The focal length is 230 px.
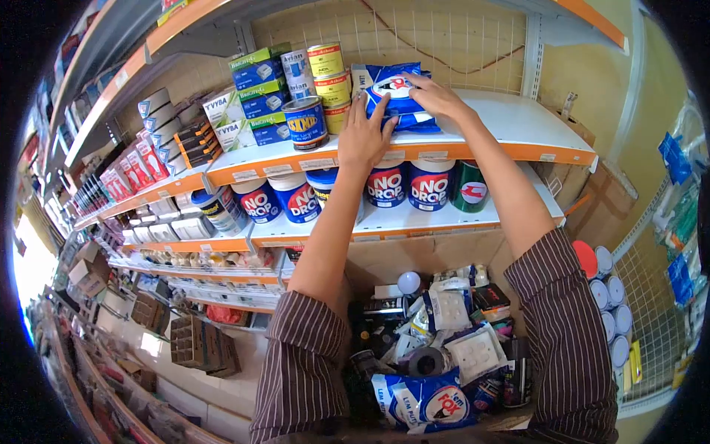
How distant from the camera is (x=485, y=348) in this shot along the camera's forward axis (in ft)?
1.246

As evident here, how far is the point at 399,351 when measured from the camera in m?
0.537

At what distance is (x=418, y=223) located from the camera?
1.729 feet

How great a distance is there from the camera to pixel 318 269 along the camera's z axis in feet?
0.756

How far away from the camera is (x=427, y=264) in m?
0.585

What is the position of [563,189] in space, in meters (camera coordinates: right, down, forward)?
(1.282, -0.206, 0.968)

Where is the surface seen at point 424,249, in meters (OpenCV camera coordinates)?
(0.165, 0.064, 0.529)

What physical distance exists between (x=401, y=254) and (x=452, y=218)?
0.503ft

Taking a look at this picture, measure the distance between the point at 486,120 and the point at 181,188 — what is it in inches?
44.58

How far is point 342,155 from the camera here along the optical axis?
1.102 feet

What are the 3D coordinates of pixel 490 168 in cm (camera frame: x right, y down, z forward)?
(15.6, -6.3, 22.9)

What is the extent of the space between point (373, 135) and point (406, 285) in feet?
1.389

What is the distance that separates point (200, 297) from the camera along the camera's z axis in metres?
1.166

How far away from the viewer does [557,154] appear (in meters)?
0.485

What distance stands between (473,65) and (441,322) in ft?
2.429

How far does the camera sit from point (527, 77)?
19.01 inches
